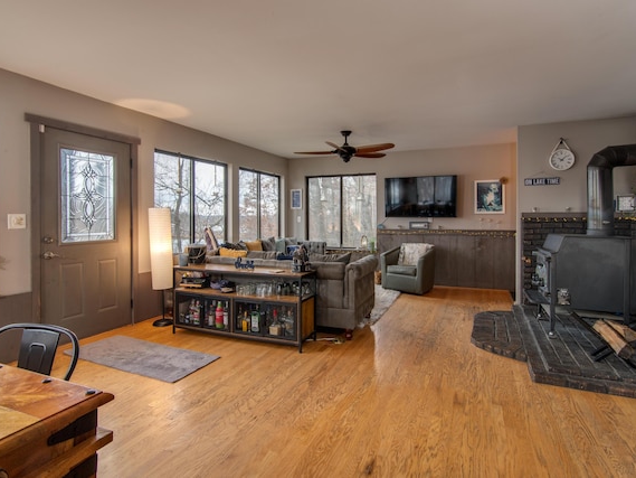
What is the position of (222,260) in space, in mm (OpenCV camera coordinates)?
(-1142, 254, 4601)

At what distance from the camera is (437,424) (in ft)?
8.07

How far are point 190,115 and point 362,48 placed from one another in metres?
2.75

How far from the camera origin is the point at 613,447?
225 cm

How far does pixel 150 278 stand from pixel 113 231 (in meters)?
0.79

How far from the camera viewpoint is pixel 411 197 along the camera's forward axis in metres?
7.50

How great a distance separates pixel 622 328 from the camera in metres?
3.30

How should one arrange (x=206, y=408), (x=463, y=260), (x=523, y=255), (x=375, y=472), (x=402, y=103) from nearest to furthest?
(x=375, y=472), (x=206, y=408), (x=402, y=103), (x=523, y=255), (x=463, y=260)

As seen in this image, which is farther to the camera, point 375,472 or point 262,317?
point 262,317

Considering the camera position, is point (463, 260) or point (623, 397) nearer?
point (623, 397)

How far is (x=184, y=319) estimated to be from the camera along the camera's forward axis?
4.33m

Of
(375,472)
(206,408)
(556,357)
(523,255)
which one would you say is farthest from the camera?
(523,255)

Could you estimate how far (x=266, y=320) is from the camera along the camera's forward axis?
3.96 metres

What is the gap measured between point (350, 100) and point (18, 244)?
364cm

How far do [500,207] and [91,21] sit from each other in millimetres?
6600

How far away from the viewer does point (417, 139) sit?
6559 mm

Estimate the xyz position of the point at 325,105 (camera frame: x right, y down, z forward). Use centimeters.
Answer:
(9, -157, 454)

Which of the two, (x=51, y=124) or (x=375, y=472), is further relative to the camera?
(x=51, y=124)

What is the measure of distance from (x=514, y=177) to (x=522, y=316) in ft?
10.1

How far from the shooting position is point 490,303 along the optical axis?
5.85 metres

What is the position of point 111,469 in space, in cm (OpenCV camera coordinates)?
(-108, 120, 198)

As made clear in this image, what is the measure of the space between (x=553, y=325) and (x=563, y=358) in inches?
26.7

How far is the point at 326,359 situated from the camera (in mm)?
3563
